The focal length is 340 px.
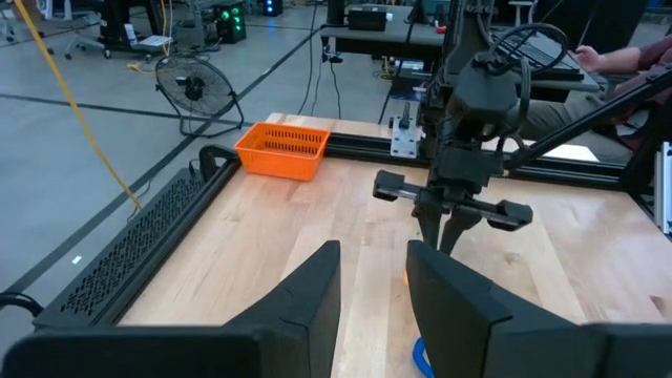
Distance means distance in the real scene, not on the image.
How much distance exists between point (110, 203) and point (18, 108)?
1.835m

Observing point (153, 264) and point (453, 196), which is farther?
point (153, 264)

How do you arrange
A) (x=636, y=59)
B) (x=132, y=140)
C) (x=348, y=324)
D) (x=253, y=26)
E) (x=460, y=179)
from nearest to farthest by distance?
(x=460, y=179) < (x=348, y=324) < (x=636, y=59) < (x=132, y=140) < (x=253, y=26)

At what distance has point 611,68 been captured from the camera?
139.5 cm

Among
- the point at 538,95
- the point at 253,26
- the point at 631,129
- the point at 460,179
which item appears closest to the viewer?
the point at 460,179

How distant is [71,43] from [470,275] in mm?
5252

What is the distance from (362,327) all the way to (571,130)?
49.1cm

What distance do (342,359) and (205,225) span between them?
290 mm

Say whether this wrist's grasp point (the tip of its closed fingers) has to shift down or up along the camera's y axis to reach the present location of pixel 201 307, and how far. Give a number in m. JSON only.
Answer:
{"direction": "down", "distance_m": 0.116}

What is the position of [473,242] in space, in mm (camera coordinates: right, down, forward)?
(200, 74, 505)

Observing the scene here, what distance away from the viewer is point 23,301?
111.2 cm

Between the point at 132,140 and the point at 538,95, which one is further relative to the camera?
the point at 132,140

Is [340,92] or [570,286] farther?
[340,92]

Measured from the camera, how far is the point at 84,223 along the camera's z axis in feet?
5.658

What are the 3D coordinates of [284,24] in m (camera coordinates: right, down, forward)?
(-0.897, -2.752, 5.549)

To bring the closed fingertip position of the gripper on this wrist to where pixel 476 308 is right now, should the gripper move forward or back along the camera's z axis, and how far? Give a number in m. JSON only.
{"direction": "back", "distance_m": 0.047}

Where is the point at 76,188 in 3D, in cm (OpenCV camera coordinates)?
(-152.9, -2.4, 196.0)

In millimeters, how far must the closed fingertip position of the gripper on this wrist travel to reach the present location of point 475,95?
292

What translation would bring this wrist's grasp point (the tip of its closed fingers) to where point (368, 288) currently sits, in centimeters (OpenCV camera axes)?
(2.7, 10.2, 32.0)

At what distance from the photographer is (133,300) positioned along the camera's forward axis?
40.2cm

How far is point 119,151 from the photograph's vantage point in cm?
230.9

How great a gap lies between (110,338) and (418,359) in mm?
367

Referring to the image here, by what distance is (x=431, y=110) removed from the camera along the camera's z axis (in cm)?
60.1

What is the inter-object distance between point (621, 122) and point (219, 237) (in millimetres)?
1414

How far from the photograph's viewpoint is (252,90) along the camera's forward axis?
321.6 cm

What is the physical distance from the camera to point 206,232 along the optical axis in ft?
1.646

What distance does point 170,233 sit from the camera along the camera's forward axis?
1.566 ft
